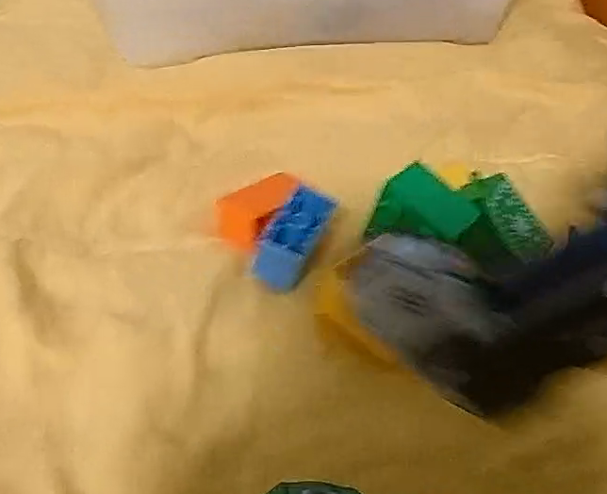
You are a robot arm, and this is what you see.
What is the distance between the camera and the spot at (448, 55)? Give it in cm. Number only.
40.2
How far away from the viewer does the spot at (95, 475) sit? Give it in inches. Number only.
6.9
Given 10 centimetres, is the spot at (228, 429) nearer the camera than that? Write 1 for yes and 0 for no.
0
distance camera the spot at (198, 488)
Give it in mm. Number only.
176
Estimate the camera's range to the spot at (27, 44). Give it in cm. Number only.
36.0
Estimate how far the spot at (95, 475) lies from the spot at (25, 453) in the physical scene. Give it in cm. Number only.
2.2
